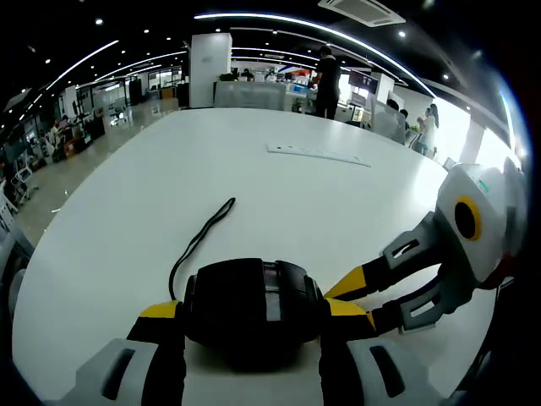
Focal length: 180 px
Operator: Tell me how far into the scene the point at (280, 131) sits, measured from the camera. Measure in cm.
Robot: 52.5 cm
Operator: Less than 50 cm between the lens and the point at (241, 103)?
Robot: no
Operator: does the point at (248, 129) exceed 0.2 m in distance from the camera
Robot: yes
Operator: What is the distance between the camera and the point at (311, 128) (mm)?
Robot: 607 mm
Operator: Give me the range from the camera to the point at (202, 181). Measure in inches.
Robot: 11.1 in
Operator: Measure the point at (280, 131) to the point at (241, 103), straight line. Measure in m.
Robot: 0.684 m
